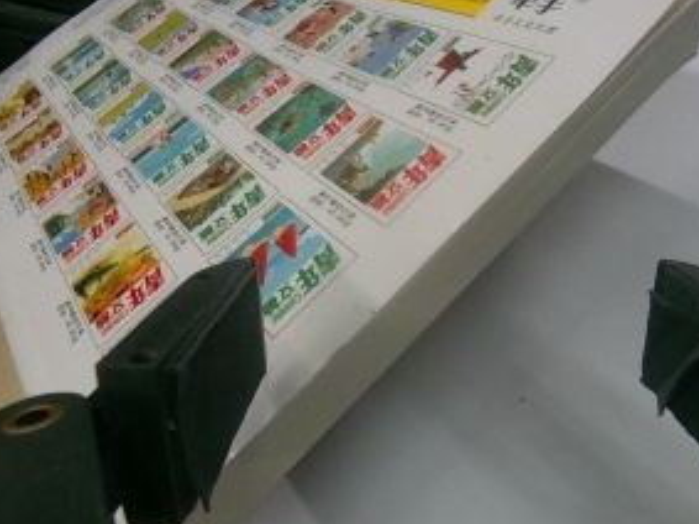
closest to lens, pixel [443, 112] or pixel [356, 310]: Pixel [356, 310].
pixel [332, 431] camera range: 0.162 meters.
distance from camera to pixel [386, 169]: 0.147 meters.
range to pixel [465, 359]: 0.159 meters.
closest between pixel [618, 478] and pixel [322, 87]: Pixel [618, 478].
